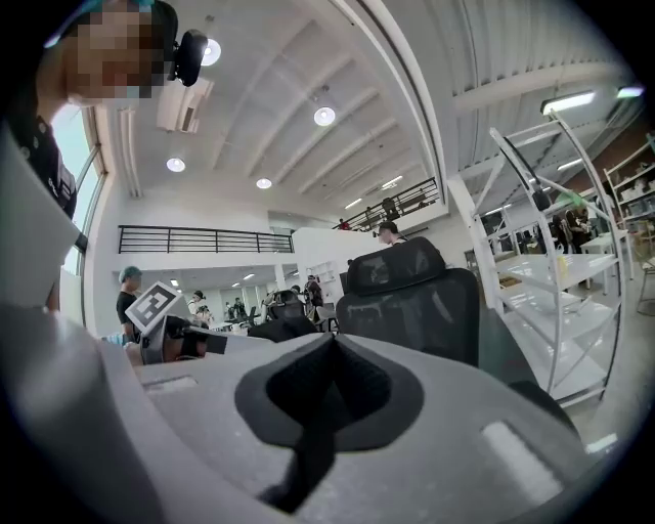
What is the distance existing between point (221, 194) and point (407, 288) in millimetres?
6123

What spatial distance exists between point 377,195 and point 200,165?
6704 millimetres

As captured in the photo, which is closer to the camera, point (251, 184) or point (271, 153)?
point (271, 153)

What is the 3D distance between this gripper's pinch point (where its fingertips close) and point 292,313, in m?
1.84

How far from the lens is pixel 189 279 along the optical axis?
4111 millimetres

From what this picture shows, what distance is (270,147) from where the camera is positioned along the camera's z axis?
14.284 feet

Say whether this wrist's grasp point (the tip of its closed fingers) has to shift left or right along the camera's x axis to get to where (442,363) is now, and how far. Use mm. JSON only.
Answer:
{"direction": "right", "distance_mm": 61}

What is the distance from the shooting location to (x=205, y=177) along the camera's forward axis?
4162 mm

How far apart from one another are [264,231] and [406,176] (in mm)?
5809

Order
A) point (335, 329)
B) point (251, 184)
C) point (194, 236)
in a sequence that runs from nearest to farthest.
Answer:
point (335, 329) < point (194, 236) < point (251, 184)

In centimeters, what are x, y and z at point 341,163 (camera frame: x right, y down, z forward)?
(46.5, -371.4, 545.1)

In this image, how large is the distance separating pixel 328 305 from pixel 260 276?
9.344 ft

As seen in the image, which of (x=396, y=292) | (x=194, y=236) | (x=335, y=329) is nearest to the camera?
(x=396, y=292)

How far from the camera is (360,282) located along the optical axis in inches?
23.60

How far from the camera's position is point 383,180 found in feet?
19.01

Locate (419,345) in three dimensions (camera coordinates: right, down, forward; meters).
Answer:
(0.300, 0.290, 0.437)

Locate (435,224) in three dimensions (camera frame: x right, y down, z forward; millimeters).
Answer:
(3179, -1027, 4066)

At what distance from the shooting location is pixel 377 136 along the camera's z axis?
4423 mm

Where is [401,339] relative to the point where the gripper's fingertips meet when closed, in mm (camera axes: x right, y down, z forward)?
(258, 227, 369)

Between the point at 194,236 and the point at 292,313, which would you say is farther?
the point at 194,236

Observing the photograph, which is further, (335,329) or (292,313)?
(335,329)

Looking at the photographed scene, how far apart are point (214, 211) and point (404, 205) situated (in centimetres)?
621.4

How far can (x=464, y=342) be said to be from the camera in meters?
0.36

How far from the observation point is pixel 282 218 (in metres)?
6.05

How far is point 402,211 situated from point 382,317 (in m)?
4.94

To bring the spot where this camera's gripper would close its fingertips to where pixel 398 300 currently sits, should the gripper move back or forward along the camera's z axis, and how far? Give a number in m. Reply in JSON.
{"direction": "forward", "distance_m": 0.413}

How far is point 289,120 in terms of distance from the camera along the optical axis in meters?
3.61
